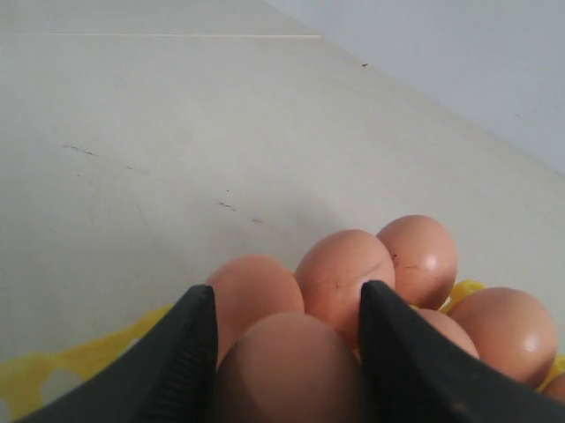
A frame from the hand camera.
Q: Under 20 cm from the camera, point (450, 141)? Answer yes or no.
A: no
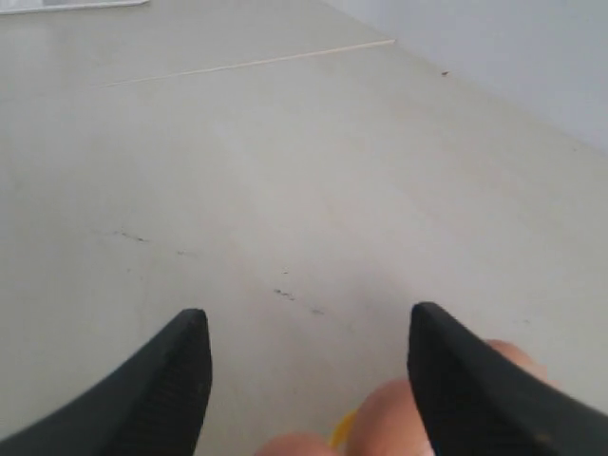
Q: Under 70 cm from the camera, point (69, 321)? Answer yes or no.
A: yes
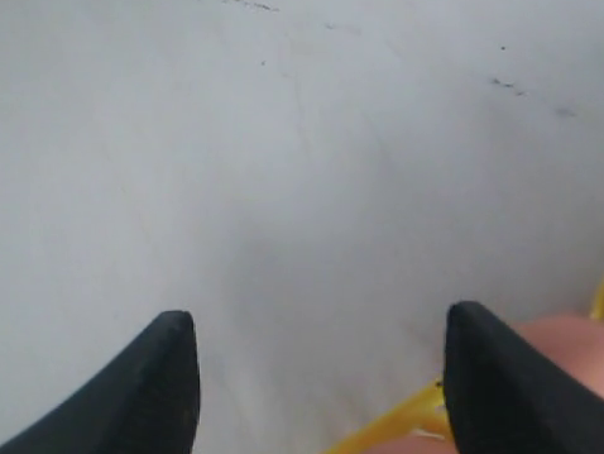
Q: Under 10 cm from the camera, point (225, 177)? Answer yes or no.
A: no
